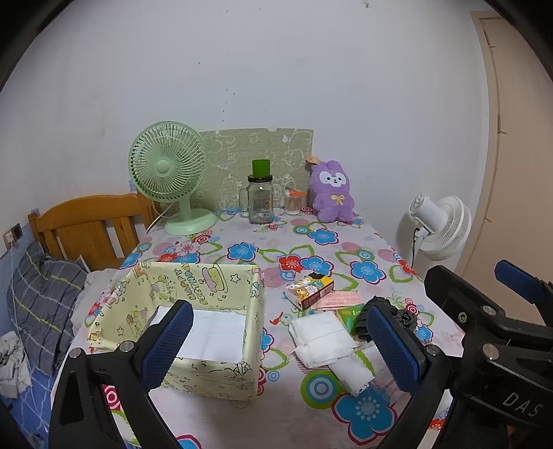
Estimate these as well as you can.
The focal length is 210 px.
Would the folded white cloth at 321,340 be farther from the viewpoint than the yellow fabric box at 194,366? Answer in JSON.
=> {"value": true}
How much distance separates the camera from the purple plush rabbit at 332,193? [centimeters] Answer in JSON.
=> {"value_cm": 62.8}
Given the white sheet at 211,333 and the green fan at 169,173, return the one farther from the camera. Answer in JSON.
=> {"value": "green fan"}
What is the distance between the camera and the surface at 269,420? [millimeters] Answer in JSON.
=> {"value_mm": 177}
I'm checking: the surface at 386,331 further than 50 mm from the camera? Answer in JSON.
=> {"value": true}
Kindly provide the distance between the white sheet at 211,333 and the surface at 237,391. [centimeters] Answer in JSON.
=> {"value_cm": 11.8}
